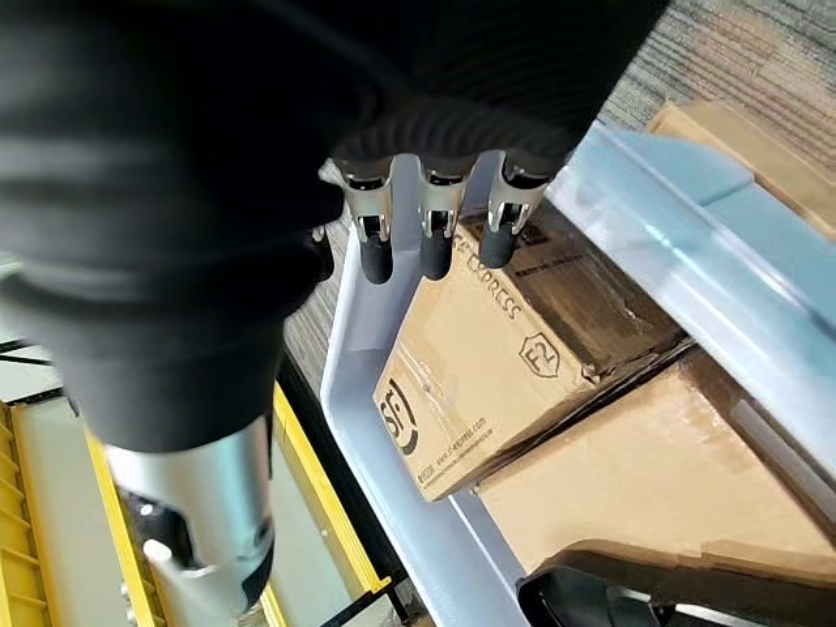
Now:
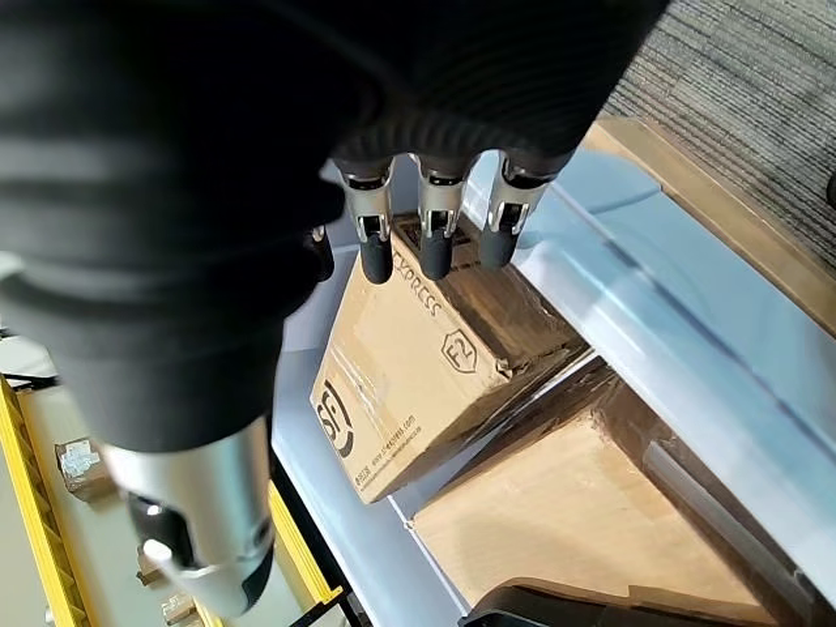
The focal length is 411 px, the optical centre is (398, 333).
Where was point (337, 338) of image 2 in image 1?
[405, 338]
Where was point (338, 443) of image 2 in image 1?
[402, 441]
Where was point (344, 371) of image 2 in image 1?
[410, 370]
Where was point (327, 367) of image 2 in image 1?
[392, 366]
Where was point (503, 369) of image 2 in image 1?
[589, 374]
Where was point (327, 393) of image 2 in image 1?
[391, 392]
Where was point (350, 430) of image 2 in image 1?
[415, 428]
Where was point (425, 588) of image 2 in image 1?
[488, 589]
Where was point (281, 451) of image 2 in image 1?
[345, 445]
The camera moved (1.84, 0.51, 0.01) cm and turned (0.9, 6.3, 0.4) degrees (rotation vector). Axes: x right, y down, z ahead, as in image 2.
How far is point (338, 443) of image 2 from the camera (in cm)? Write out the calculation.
In image 1: (402, 441)
Lens distortion: small
Without the rotation = (402, 441) rotated by (-0.9, -6.3, -0.4) degrees = (357, 449)
Shift in x = 357 − 338 = 19 px
Pixels from centre = 357 − 398 = -41 px
Depth = (focal length × move right − pixels from centre × move ahead) / shift = (411 × 1.84 − (-41) × 0.01) / 19 = (756.24 − (-0.41)) / 19 = 756.65 / 19 = 39.8 cm
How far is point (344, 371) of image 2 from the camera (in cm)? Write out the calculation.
In image 1: (410, 370)
Lens distortion: small
Without the rotation = (410, 370) rotated by (-0.9, -6.3, -0.4) degrees = (365, 377)
Shift in x = 365 − 344 = 21 px
Pixels from centre = 365 − 398 = -33 px
Depth = (focal length × move right − pixels from centre × move ahead) / shift = (411 × 1.84 − (-33) × 0.01) / 21 = (756.24 − (-0.33)) / 21 = 756.57 / 21 = 36.0 cm
